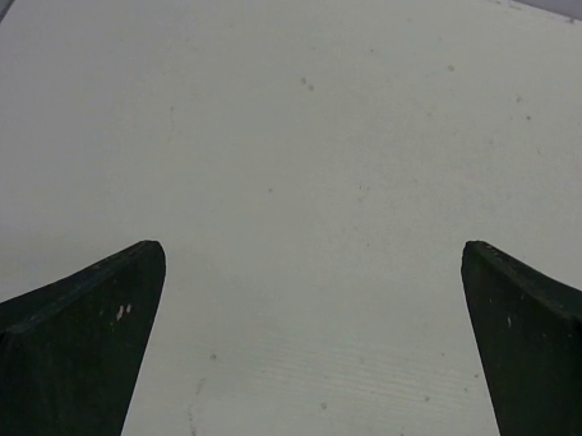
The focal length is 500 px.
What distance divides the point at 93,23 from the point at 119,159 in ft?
0.526

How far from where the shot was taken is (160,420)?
0.365 m

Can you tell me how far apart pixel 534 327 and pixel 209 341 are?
32.4cm

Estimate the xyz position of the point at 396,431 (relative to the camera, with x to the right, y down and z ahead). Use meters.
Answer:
(0.082, 0.165, 0.385)

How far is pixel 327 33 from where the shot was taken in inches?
21.65

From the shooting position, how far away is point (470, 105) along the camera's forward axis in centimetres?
54.0

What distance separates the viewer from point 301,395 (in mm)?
385

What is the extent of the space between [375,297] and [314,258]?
6.3 centimetres

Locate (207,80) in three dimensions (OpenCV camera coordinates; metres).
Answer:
(-0.082, -0.136, 0.494)

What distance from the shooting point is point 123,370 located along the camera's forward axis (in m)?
0.127

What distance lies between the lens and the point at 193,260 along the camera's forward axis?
1.365 feet

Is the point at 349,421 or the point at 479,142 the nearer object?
the point at 349,421

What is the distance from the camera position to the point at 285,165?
18.42 inches

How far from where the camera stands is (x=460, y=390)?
15.94 inches

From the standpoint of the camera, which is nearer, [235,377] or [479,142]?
[235,377]

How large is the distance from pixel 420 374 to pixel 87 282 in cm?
34.9

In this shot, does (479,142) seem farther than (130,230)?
Yes

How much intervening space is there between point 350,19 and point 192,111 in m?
0.226

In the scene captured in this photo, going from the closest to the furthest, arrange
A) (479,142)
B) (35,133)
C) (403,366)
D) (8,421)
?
(8,421) → (403,366) → (35,133) → (479,142)

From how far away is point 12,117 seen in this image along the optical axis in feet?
1.453

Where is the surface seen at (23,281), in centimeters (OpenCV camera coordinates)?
(-19.9, 4.7, 38.9)

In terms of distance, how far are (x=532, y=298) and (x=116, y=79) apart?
460 millimetres

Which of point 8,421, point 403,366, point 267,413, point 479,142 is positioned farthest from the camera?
point 479,142
